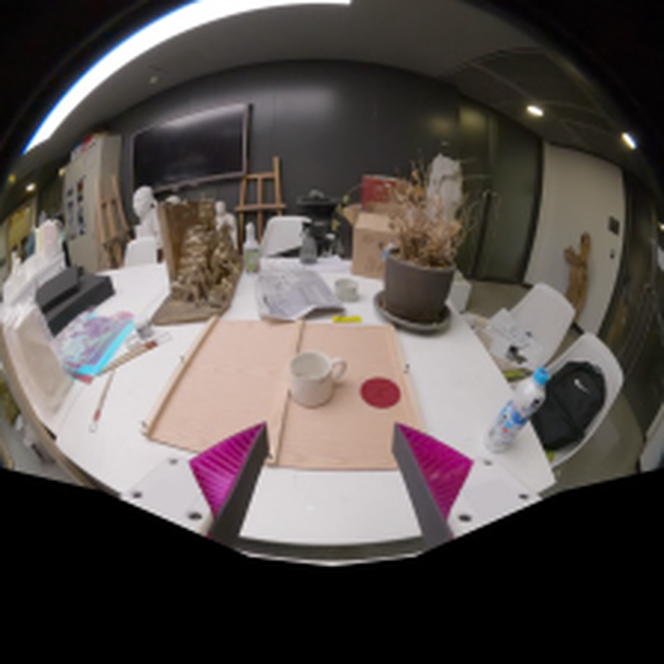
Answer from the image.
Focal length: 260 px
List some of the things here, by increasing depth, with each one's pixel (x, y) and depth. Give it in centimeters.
- plastic water bottle: [529, 395]; 33.3 cm
- red round coaster: [377, 392]; 55.7 cm
- white mug: [312, 377]; 56.8 cm
- wooden board: [235, 374]; 58.0 cm
- brown relief sculpture: [203, 259]; 74.8 cm
- newspaper: [291, 294]; 92.1 cm
- cardboard box: [372, 232]; 100.1 cm
- plastic water bottle: [250, 247]; 101.4 cm
- white chair: [543, 312]; 112.2 cm
- newspaper: [508, 339]; 123.6 cm
- white chair: [143, 250]; 169.4 cm
- black television: [188, 149]; 185.9 cm
- white chair: [280, 235]; 199.1 cm

